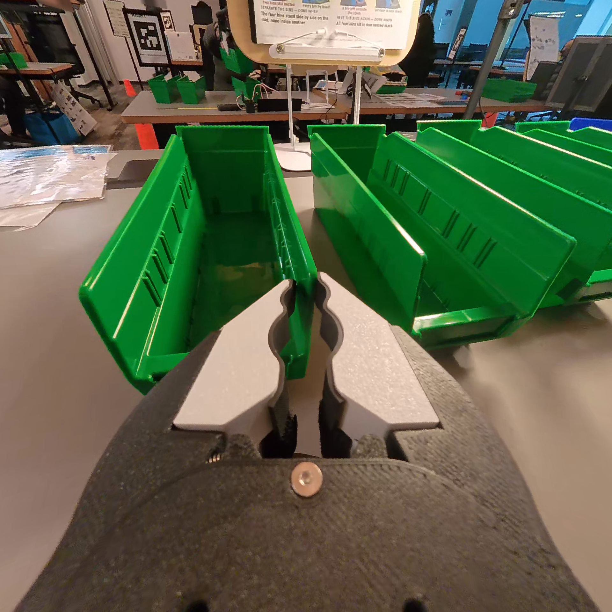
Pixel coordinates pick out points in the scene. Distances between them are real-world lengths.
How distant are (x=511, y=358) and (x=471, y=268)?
0.083 m

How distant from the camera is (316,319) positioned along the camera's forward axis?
238 millimetres

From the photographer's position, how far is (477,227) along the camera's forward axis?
8.34 inches

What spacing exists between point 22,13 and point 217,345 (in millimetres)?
6557

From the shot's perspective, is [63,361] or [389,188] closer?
[63,361]

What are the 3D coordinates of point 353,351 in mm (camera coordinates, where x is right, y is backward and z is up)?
(16, -85, -15)

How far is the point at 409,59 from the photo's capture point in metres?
2.722

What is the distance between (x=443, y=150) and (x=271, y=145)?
21.3cm

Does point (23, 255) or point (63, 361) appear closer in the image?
point (63, 361)

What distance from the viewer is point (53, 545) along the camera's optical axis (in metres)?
0.130

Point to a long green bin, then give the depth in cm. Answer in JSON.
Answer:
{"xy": [159, 265], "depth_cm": 17.6}

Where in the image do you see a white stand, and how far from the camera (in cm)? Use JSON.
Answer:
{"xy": [295, 159], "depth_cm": 52.2}

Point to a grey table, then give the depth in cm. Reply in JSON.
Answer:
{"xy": [49, 314], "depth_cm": 22.9}

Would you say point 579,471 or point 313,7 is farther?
point 313,7

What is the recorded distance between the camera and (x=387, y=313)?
19.1 centimetres

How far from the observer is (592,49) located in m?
1.253

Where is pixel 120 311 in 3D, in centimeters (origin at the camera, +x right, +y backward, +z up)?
(-9.4, -13.0, -0.3)

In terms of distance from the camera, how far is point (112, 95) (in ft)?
15.866

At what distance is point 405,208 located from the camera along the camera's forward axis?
30.0 cm

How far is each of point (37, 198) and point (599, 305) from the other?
712mm
